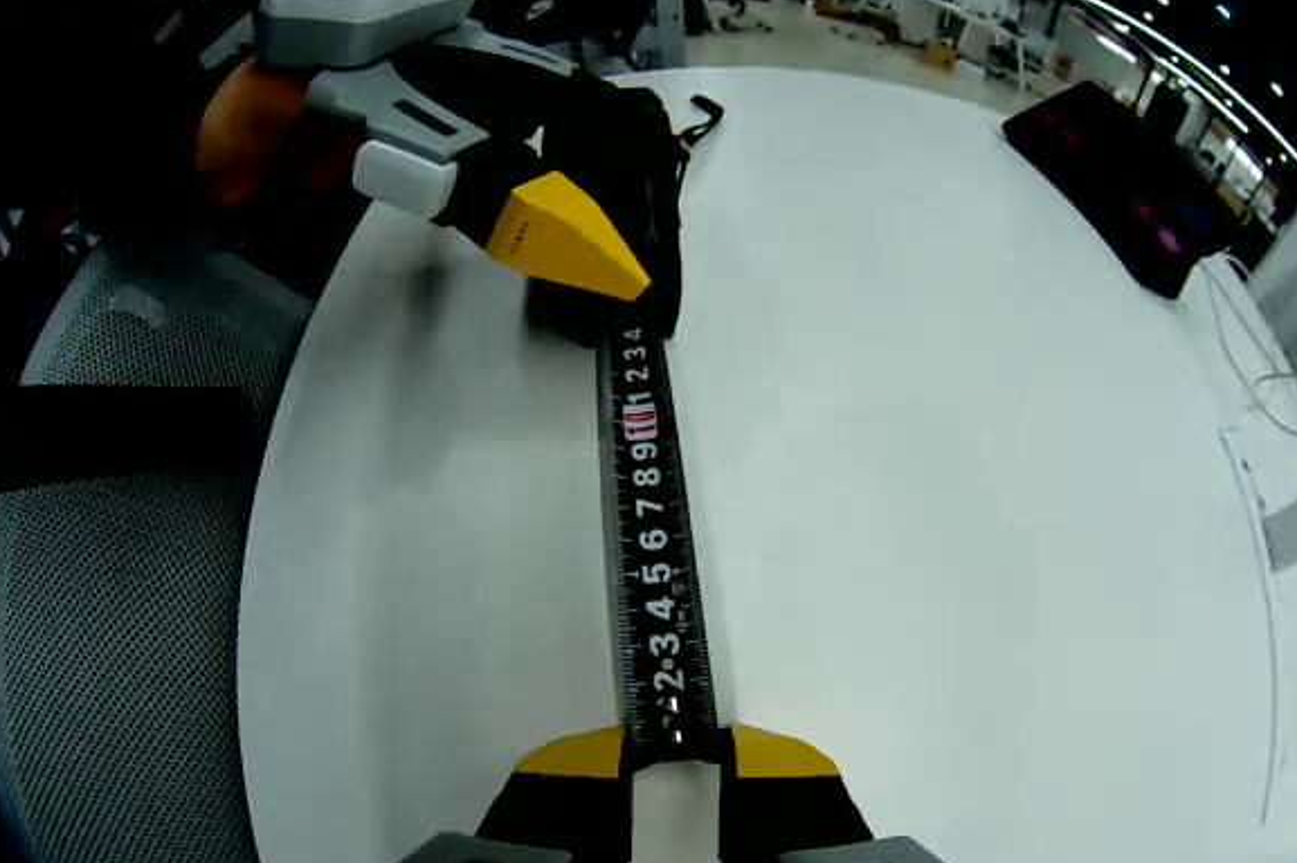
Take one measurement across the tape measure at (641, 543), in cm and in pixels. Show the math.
Real size ≈ 2.2 cm
Edge pixels: (608, 547), (690, 539)
Apparent size = √((690 - 608)² + (547 - 539)²) = 82 px
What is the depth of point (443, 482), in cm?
16.3
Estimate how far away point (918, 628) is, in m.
0.134
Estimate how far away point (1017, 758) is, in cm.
11.3
